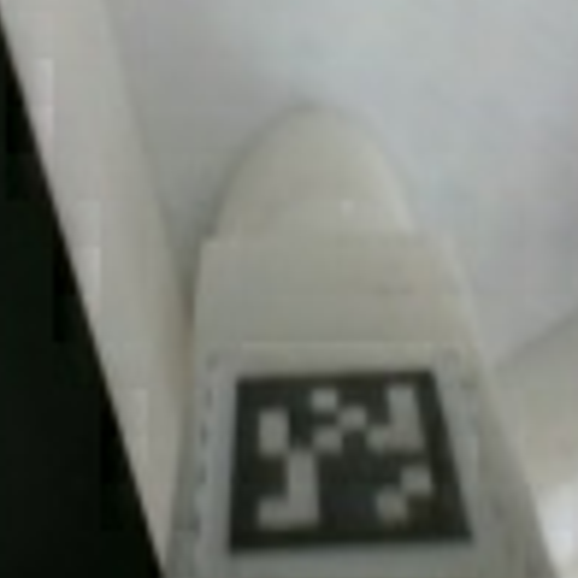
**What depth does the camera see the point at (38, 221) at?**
5.8 inches

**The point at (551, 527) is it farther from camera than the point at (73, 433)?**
no

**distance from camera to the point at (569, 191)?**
5.9 inches

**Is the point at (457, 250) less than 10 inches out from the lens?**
yes

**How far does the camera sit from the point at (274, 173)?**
5.3 inches

